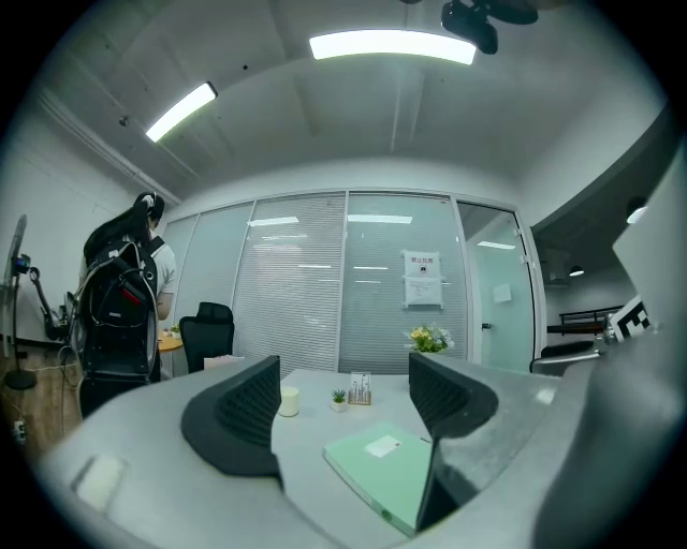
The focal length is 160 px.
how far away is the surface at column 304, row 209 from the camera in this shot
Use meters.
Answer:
1.56 meters
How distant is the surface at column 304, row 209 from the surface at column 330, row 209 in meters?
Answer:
0.27 meters
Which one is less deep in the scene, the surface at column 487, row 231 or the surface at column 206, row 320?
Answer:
The surface at column 206, row 320
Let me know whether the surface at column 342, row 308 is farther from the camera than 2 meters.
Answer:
No
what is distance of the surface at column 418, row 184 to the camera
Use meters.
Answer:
1.48 meters
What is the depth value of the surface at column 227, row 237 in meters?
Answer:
1.61 meters
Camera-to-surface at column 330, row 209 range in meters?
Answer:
1.52 meters
